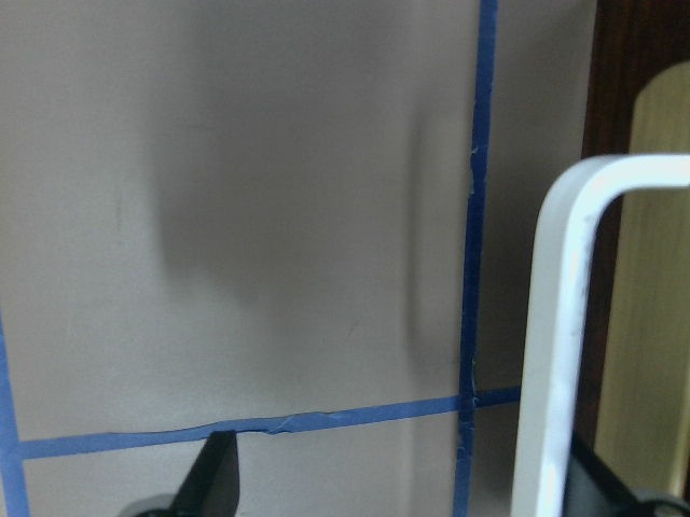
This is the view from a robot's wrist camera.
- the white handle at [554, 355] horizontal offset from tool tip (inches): right: 2
